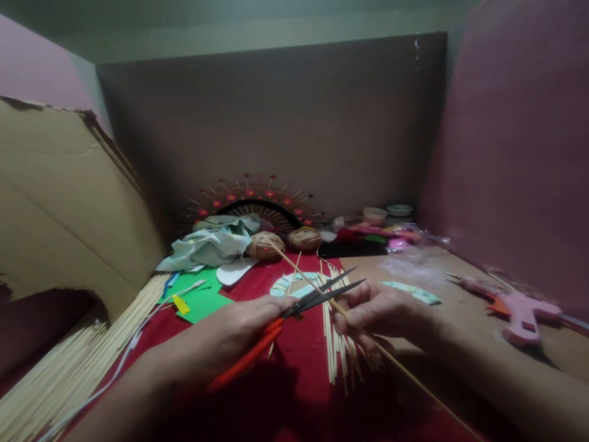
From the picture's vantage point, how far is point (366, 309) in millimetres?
194

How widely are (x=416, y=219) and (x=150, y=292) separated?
694mm

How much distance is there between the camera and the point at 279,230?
0.560 meters

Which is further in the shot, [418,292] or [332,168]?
[332,168]

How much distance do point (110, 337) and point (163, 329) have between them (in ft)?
0.240

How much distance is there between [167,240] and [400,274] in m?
0.563

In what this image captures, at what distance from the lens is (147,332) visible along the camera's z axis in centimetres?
28.7

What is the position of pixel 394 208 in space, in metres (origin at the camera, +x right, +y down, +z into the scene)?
(0.282, -0.049, 0.568)

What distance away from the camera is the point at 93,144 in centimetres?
36.2

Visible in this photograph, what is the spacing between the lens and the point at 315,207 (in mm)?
609

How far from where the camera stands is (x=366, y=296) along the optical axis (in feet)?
0.703

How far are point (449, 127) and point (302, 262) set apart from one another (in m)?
0.504

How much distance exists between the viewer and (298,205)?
1.950ft

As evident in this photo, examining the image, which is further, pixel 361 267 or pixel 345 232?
pixel 345 232

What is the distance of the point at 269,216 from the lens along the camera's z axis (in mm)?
603

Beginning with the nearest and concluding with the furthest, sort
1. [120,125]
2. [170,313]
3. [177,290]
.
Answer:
[170,313] → [177,290] → [120,125]

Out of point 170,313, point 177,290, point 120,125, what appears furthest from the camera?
point 120,125

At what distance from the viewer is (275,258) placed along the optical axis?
1.554ft

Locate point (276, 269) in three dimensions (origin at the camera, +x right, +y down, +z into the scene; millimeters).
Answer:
(-42, 143, 436)

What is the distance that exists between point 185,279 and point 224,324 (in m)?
0.290

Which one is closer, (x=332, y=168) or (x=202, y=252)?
(x=202, y=252)

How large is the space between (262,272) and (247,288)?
56mm

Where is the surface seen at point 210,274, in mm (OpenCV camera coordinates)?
(-181, 153, 410)
